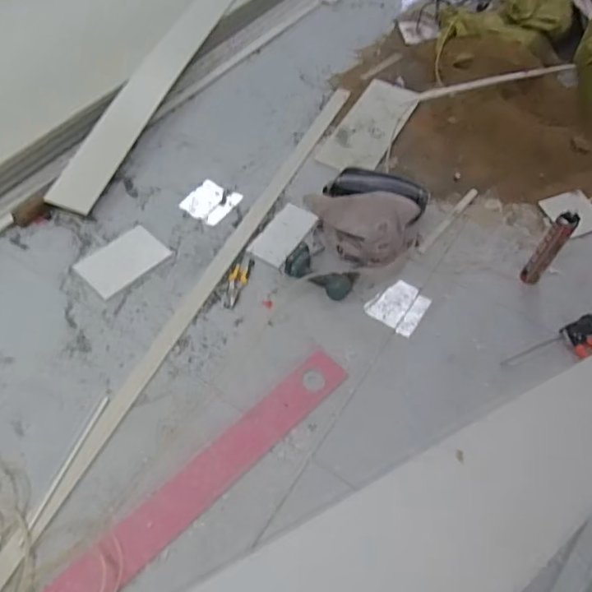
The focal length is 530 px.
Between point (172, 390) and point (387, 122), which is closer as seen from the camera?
point (172, 390)

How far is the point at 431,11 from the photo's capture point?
2.02m

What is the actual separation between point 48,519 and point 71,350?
17.45 inches

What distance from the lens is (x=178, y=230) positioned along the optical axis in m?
1.69

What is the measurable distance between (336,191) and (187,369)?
26.18 inches

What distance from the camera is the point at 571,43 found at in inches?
69.12

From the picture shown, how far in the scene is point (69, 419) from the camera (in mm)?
1370

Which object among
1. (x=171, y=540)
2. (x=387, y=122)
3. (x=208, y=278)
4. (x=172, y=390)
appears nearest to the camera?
(x=171, y=540)

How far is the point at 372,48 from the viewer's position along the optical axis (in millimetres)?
2011

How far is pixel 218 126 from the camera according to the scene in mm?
1882

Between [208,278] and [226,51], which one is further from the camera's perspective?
[226,51]

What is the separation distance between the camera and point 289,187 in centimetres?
176.5

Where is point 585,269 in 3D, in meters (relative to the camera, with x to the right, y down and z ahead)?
(0.815, -0.075, 1.494)

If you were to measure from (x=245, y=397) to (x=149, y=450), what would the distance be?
27.8cm

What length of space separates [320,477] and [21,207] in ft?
3.96

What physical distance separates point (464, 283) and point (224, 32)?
1.26 meters

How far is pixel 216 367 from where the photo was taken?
4.839ft

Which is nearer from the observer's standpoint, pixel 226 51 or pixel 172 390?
pixel 172 390

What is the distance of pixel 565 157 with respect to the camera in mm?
1706

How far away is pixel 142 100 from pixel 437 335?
122.5cm

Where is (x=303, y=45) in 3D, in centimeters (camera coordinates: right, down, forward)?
(3.0, -94.8, 200.5)

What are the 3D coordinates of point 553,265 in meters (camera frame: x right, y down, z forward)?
(0.758, -0.091, 1.558)

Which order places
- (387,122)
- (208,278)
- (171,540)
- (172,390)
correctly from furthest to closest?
(387,122) → (208,278) → (172,390) → (171,540)
